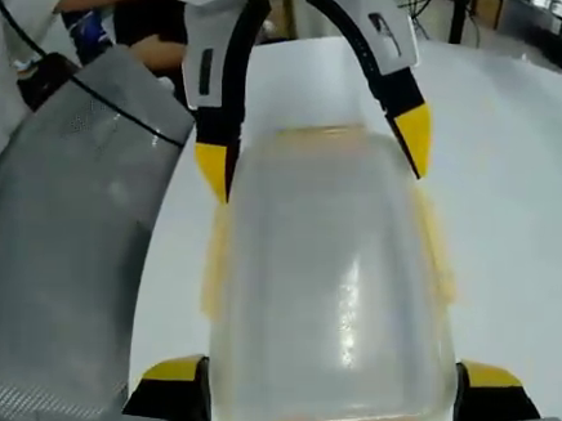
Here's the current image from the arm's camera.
Tell me the distance from the viewpoint to point 416,247. Measure in centimetres. Reply in plain English.
Answer:
Maybe 15.1 centimetres.
Where in the image do you see the container, and how far from the camera (in centimetres)? Don't guess: give "unknown" if it isn't shown.
Answer:
330,291, 15.6 centimetres
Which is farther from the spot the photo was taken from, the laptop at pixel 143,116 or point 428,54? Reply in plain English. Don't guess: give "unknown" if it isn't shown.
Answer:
unknown
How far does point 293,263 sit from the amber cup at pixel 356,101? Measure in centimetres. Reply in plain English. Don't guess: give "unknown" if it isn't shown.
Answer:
unknown
More than 16 centimetres between the camera and point 480,191?
Answer:
Yes.
